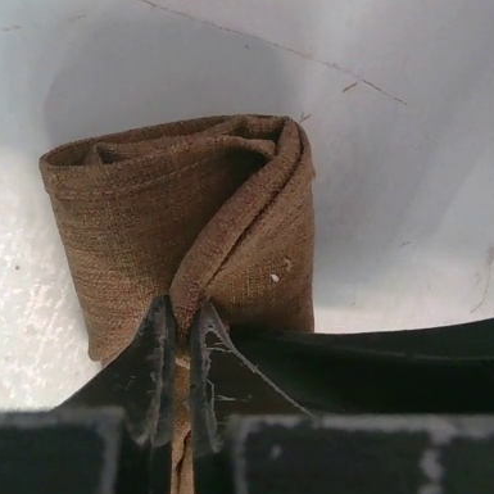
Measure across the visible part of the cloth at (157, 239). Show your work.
Real size ≈ 7.7 cm
Endpoints: (65, 254), (312, 215)
Size in the image = √((312 − 65)² + (254 − 215)²) = 250 px
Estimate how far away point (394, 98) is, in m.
0.20
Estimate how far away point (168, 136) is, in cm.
16.6
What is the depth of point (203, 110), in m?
0.17
